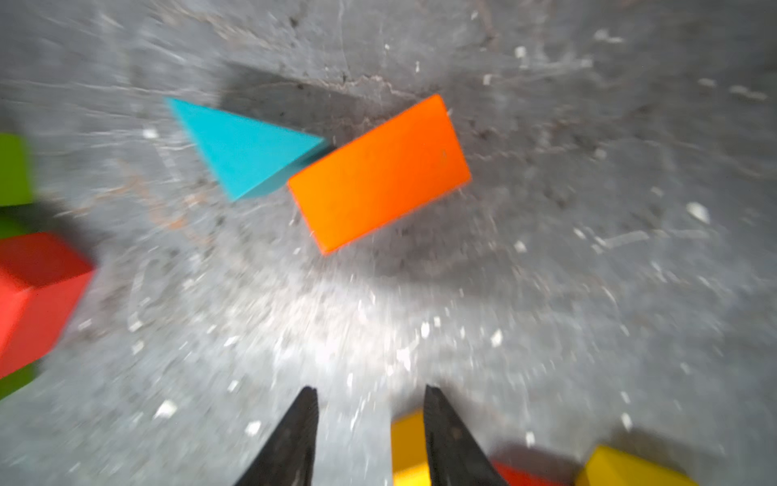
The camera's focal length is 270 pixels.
To bring the tool in line with the yellow block at pixel (x=613, y=468), nudge it right.
For the fingertips to be even with the teal triangle, the arm must advance three centimetres.
To be level with the orange bar at pixel (x=403, y=164), the gripper must still advance three centimetres.
Lining my fingers up with the teal triangle takes a sideways move of four centimetres to the left.
Measured in the wrist cam image, the teal triangle's vertical distance from the end effector's aim line is seven centimetres up.
Getting the TCP in line with the orange bar at pixel (x=403, y=164) takes one centimetre to the right and seven centimetres up.
